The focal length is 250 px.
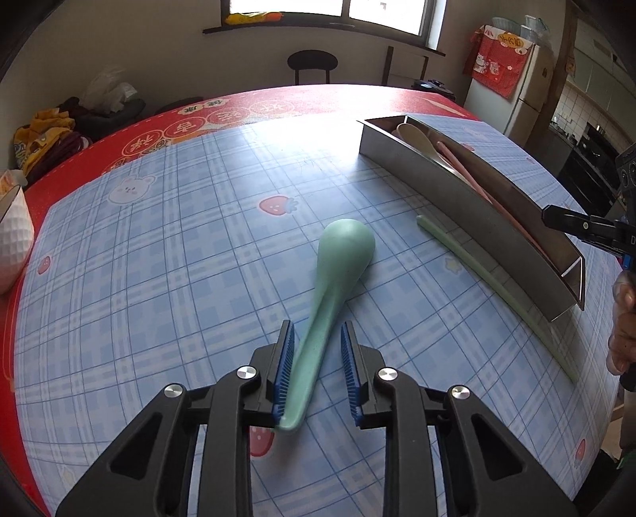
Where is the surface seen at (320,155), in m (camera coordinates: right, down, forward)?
(0.005, -0.116, 0.245)

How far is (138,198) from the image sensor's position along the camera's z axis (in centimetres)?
19.2

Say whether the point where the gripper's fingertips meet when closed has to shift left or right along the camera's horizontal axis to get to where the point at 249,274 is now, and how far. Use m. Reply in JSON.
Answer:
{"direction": "left", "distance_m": 0.042}

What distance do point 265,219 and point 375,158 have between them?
5.64 inches

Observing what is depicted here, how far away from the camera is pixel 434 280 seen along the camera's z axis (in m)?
0.160

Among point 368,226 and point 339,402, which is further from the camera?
point 368,226

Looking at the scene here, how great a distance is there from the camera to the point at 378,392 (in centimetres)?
7.4

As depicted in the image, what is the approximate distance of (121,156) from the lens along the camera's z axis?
0.251 m

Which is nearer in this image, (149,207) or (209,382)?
(209,382)

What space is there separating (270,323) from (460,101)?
2.306 m

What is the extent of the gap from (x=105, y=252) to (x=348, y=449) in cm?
23.0

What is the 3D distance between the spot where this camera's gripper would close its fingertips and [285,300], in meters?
0.026

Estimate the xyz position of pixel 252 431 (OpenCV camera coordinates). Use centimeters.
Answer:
(-3.2, 8.3, 9.8)

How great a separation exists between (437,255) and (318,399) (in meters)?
0.135

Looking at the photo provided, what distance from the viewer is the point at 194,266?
15.3 centimetres

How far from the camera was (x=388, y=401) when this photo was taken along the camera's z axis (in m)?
0.070

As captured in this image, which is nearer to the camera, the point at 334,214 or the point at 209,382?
the point at 209,382

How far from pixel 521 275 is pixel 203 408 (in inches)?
9.31

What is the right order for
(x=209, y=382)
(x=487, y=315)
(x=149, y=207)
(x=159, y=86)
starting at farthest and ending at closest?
(x=159, y=86) → (x=149, y=207) → (x=487, y=315) → (x=209, y=382)

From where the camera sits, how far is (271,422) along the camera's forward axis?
0.068 meters

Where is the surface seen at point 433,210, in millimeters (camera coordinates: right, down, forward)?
(110, -50, 206)

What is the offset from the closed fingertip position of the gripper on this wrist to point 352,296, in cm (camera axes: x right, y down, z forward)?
(2.3, -1.5, 1.8)

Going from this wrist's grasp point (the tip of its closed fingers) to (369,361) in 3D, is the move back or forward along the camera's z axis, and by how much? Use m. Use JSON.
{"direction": "back", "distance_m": 0.041}

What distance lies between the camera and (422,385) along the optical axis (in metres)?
0.117

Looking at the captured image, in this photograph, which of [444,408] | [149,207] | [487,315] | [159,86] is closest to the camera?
[444,408]

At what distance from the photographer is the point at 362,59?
1022mm

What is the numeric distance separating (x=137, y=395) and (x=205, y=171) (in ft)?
0.687
